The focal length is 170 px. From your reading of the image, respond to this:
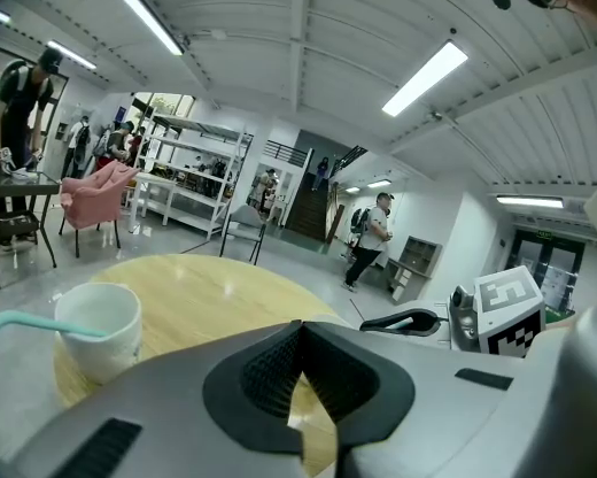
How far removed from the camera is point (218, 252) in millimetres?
2435

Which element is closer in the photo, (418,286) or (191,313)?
(191,313)

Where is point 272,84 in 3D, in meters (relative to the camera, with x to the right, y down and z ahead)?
(-0.461, -2.742, 2.468)

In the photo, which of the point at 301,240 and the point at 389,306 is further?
the point at 301,240

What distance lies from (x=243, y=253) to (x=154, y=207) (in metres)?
1.916

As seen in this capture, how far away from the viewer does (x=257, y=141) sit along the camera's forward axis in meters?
2.947

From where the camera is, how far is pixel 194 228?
298.3cm

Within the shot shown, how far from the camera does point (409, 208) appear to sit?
385.6 centimetres

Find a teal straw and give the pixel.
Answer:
(5, 318)

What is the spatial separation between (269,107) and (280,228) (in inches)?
107.68

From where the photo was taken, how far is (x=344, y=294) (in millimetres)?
2659

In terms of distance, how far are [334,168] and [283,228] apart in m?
2.189

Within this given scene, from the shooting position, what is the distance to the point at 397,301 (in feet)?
9.240

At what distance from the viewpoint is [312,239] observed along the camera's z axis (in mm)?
4449

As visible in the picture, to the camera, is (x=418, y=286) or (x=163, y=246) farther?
(x=418, y=286)

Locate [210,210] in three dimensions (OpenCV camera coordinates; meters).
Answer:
(-2.179, -0.703, 4.021)

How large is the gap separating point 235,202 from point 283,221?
1.525 m

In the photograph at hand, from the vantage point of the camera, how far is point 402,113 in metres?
2.056
